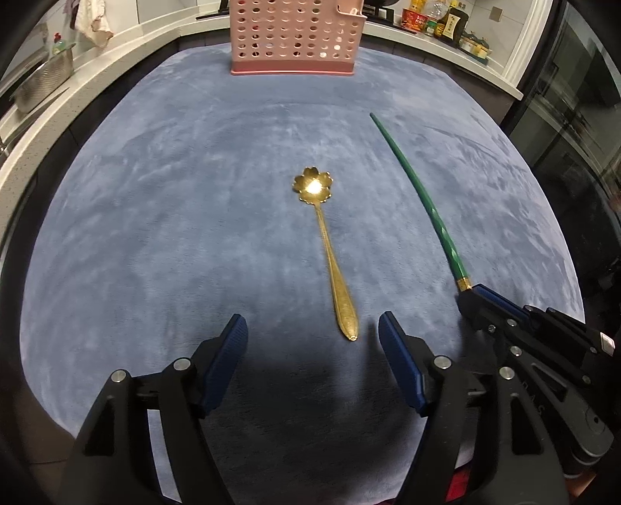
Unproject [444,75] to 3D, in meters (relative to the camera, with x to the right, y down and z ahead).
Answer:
(0.331, -0.440, 0.401)

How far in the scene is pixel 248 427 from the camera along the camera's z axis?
0.326 feet

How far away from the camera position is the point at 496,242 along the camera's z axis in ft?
0.560

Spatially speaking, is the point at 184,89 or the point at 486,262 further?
the point at 184,89

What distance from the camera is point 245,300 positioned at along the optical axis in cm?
13.1

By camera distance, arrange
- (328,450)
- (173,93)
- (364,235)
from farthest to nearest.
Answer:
(173,93), (364,235), (328,450)

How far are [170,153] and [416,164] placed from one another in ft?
0.755

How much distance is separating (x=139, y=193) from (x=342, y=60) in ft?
1.029

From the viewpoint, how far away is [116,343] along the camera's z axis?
106mm

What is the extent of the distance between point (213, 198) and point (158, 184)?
57 millimetres

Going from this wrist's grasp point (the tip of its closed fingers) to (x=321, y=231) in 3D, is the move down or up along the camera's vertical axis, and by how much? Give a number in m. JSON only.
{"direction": "up", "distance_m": 0.048}

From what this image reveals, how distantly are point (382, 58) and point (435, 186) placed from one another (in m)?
0.388

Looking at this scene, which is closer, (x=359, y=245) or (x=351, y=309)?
(x=351, y=309)

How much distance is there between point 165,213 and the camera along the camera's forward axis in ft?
0.491

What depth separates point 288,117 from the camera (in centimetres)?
21.1

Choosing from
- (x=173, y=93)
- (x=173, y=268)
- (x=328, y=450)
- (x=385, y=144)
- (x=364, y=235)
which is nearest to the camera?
(x=328, y=450)

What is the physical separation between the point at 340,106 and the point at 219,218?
0.188 metres

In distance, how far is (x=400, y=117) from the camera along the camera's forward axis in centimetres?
23.9

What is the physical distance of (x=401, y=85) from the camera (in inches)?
11.67

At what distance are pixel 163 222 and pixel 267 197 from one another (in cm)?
7.9

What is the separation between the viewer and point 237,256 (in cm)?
14.2

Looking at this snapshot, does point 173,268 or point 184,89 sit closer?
point 173,268

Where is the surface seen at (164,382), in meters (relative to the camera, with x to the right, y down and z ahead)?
(-0.049, 0.044, 0.060)

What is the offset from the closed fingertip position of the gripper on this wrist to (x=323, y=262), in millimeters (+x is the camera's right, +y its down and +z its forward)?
(8, -29, 16)

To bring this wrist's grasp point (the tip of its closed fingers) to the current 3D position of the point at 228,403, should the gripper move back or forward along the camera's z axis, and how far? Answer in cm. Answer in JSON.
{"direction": "back", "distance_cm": 2.6}

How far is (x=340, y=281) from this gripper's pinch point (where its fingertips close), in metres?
0.027

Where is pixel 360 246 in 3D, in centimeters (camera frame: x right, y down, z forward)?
(3.2, -0.4, 15.4)
